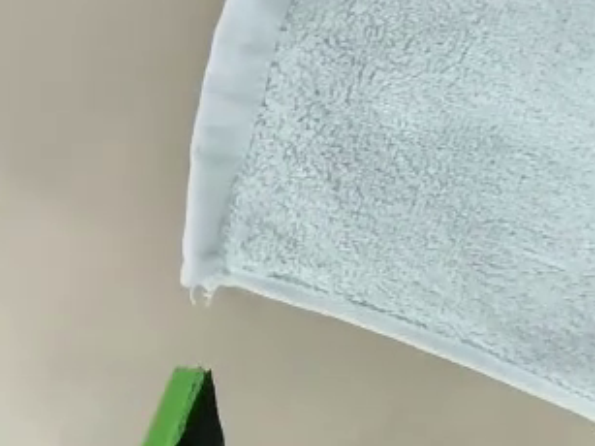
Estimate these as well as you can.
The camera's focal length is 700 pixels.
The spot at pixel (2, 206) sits 26.2 centimeters from the camera.
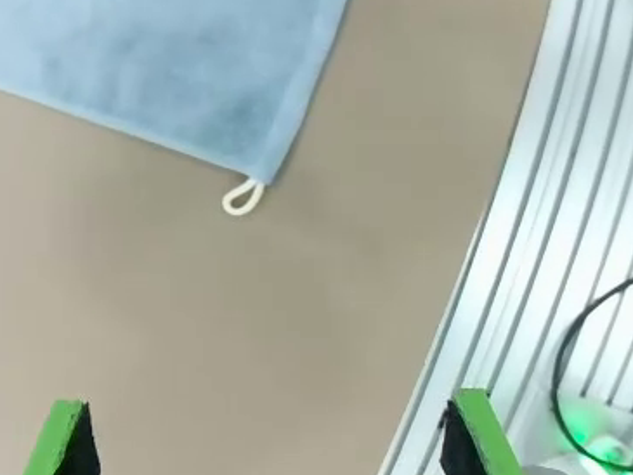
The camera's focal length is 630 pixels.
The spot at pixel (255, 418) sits 45.1 centimeters from the camera.
